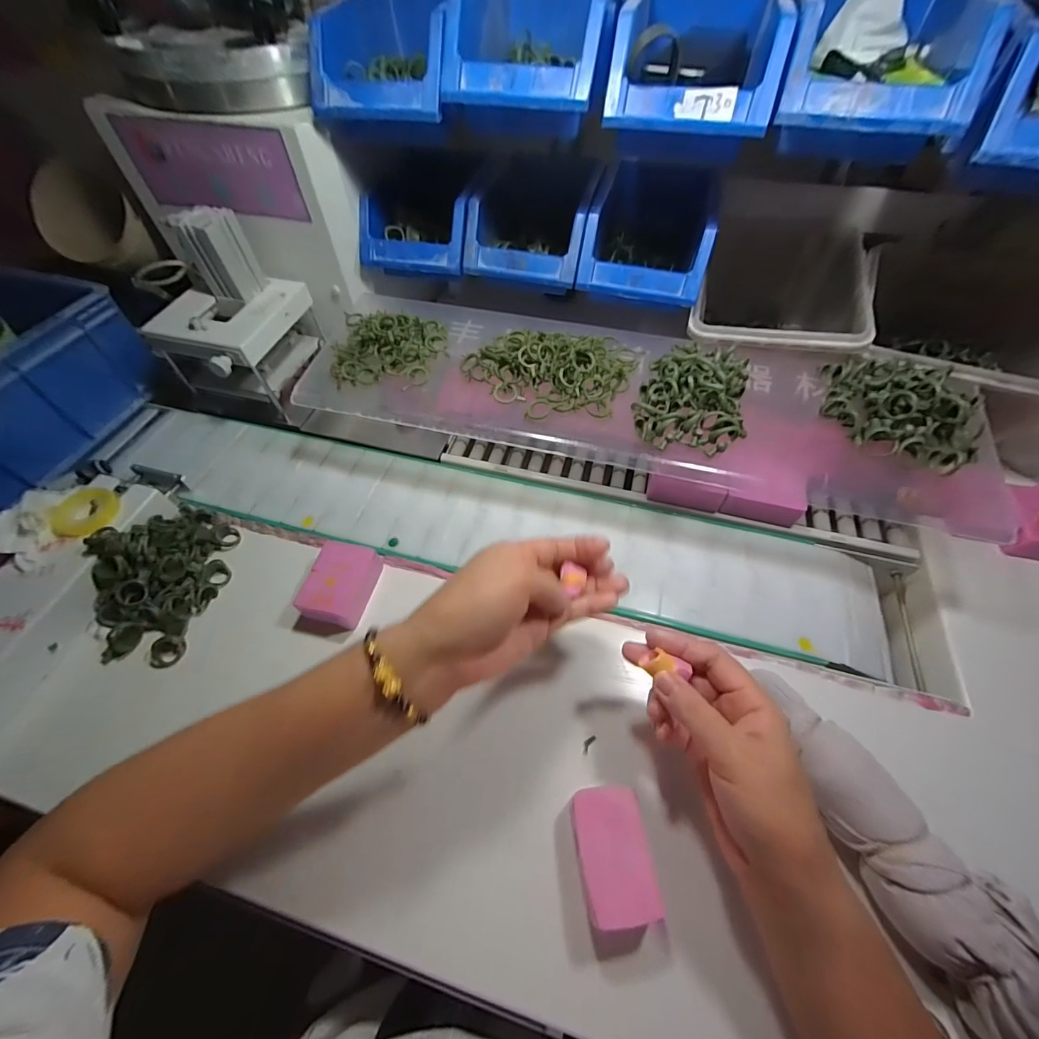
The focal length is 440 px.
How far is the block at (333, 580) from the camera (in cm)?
39.5
